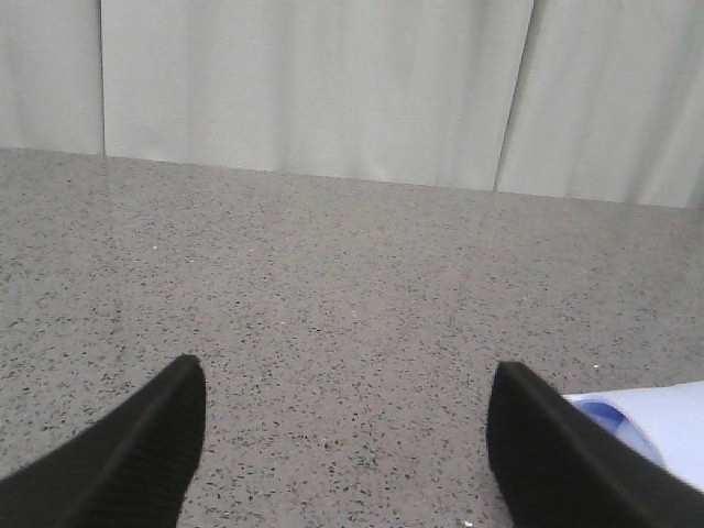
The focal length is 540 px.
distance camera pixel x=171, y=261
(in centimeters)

It's roughly 40.9 centimeters from the lens.

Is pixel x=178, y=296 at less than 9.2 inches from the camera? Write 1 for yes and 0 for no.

0

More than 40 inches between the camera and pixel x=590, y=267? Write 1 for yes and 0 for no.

0

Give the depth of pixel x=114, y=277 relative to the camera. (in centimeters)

About 38.0 centimeters.

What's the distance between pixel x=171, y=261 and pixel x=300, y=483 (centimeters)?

approx 21.7 centimeters

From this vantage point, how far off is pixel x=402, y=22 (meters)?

0.530 meters or so.

